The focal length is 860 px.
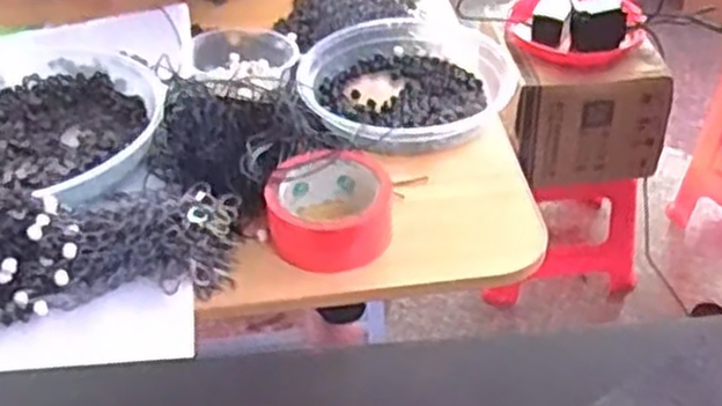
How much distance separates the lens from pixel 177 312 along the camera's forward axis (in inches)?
25.20

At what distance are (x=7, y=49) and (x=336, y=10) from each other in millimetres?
352

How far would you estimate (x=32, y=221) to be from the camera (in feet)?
2.138

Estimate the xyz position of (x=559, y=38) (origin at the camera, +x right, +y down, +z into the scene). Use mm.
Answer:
(330, -273, 1394)

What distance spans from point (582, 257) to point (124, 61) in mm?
999

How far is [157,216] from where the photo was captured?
671 millimetres

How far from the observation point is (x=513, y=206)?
0.721 metres

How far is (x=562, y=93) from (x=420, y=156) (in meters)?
0.637

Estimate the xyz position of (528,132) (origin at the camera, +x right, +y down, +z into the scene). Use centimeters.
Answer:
(27.1, -11.4, 136.6)

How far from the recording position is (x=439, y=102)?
834mm

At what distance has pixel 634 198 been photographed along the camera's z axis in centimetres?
155.2

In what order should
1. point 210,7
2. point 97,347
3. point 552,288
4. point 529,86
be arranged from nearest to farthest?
point 97,347, point 210,7, point 529,86, point 552,288

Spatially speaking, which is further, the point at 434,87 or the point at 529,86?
the point at 529,86

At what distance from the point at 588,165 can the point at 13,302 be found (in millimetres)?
989

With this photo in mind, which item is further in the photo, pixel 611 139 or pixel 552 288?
pixel 552 288

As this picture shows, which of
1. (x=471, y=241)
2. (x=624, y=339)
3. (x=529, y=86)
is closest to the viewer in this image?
(x=624, y=339)

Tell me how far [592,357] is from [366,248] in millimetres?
215

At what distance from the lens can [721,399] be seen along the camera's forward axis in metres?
0.503

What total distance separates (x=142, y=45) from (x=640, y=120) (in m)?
0.832

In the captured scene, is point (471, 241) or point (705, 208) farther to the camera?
point (705, 208)

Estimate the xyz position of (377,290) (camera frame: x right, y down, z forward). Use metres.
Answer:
(0.014, 0.068, 0.671)

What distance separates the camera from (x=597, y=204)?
1794 millimetres

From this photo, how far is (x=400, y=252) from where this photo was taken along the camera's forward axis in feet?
2.263
